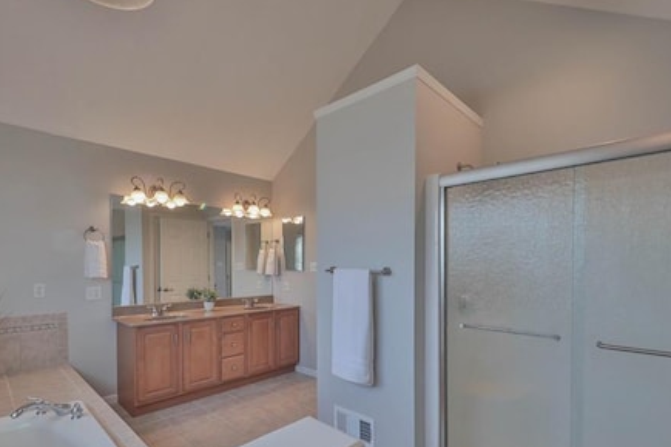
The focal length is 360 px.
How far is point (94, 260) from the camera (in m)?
3.027
